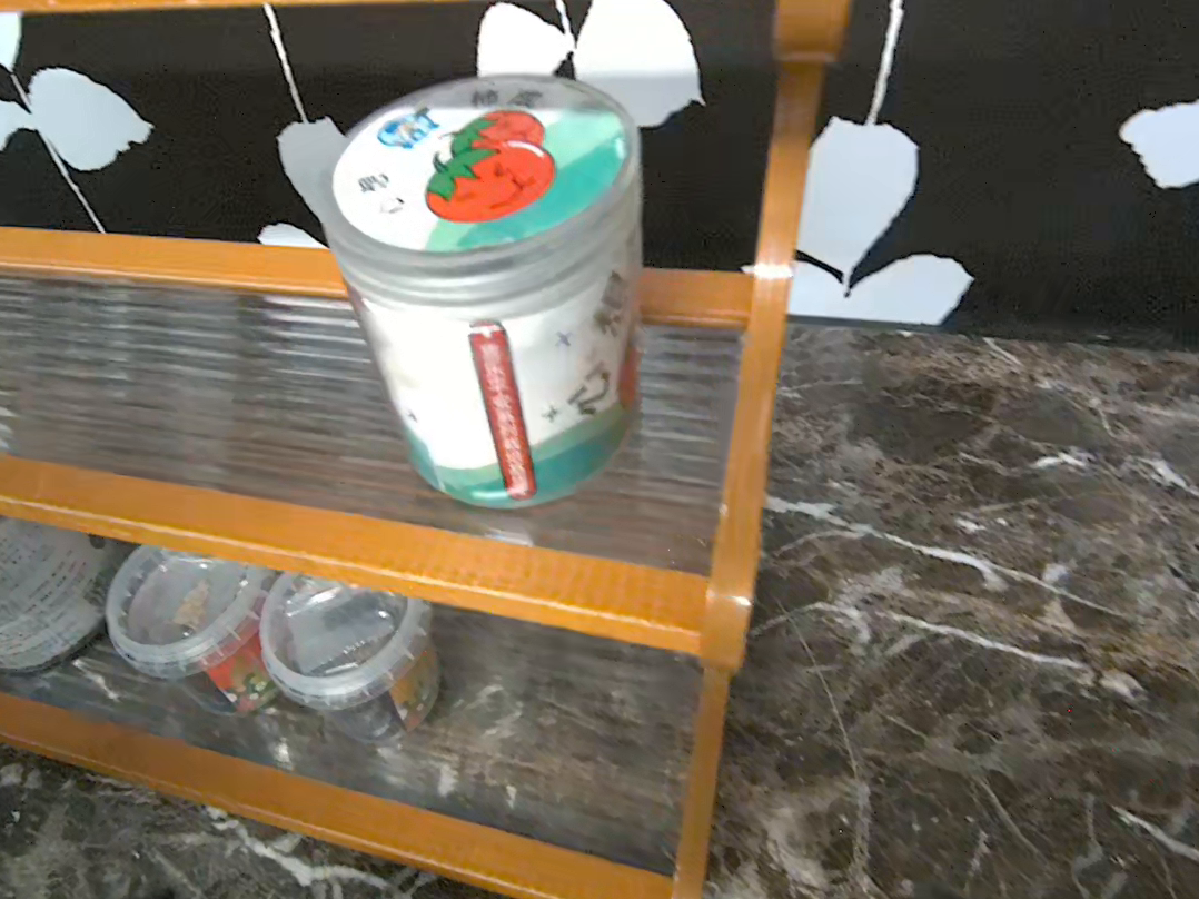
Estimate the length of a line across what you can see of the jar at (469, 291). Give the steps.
Physical span: about 7.4 cm
Edge pixels: (350, 291), (637, 291)
Apparent span = 637 - 350 = 287 px
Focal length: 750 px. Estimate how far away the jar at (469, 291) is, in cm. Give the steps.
Distance = focal length * physical span / apparent span = 750 * 7.4 / 287 = 19.3 cm
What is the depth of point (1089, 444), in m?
0.409
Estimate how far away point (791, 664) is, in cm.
35.5
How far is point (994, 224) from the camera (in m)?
0.450
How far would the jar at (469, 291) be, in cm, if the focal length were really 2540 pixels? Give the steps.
Distance = focal length * physical span / apparent span = 2540 * 7.4 / 287 = 65.5 cm
